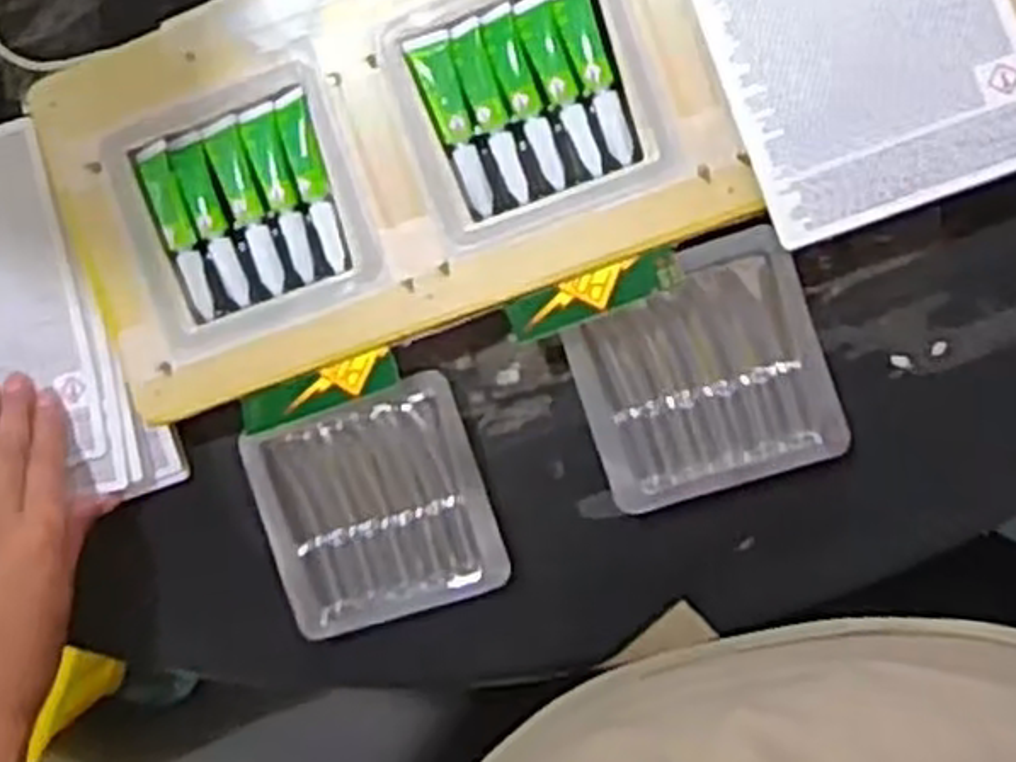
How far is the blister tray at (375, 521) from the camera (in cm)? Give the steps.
Edges: (341, 404), (413, 615)
Real size ≈ 10.4 cm
Size in the image = √((413 - 341)² + (615 - 404)²) = 223 px
Focal length ≈ 1200 px
Distance from the camera = focal length · real size / size in the image = 1200 · 10.4 / 223 = 56.0 cm
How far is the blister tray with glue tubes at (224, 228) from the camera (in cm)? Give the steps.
Edges: (200, 99), (282, 323)
Real size ≈ 10.7 cm
Size in the image = √((282 - 200)² + (323 - 99)²) = 239 px
Distance from the camera = focal length · real size / size in the image = 1200 · 10.7 / 239 = 53.7 cm
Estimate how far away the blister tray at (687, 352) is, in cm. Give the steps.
Edges: (584, 413), (818, 336)
Real size ≈ 10.8 cm
Size in the image = √((818 - 584)² + (413 - 336)²) = 246 px
Distance from the camera = focal length · real size / size in the image = 1200 · 10.8 / 246 = 52.7 cm
